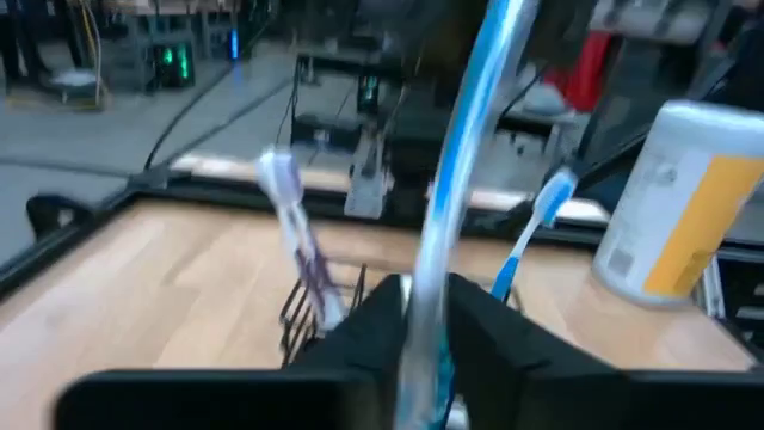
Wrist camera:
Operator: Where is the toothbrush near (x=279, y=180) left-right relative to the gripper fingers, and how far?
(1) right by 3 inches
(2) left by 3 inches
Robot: 2
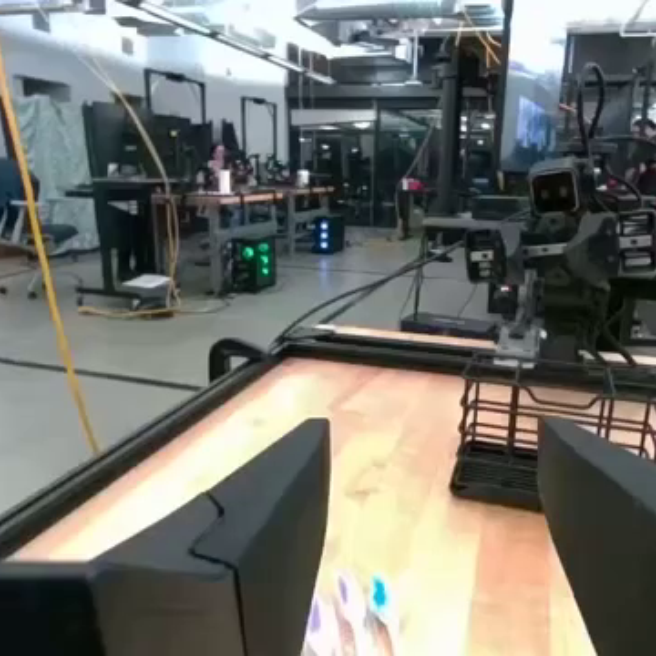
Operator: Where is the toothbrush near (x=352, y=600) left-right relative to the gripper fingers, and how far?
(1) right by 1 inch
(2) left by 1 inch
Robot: 2
